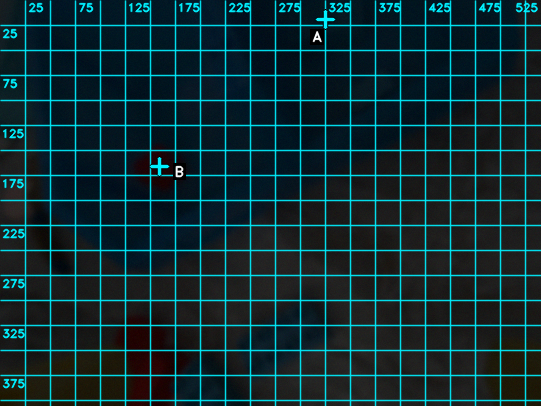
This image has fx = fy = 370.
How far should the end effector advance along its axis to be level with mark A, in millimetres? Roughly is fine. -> 280 millimetres
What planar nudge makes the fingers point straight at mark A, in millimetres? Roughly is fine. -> right by 19 millimetres, then up by 91 millimetres
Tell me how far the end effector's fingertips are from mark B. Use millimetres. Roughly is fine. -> 270 millimetres
